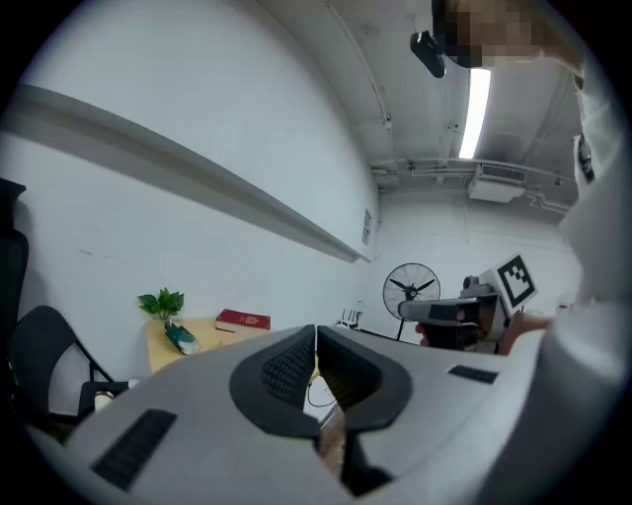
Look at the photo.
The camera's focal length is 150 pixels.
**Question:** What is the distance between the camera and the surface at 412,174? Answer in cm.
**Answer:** 248.5 cm

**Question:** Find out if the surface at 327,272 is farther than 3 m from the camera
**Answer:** Nope

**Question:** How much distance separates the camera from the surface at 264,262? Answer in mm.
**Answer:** 1031 mm

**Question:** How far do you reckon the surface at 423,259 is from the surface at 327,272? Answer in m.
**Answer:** 2.141 m

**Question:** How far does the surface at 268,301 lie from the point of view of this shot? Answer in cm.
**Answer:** 108.7 cm

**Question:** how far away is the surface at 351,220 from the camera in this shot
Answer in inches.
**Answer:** 75.2 in

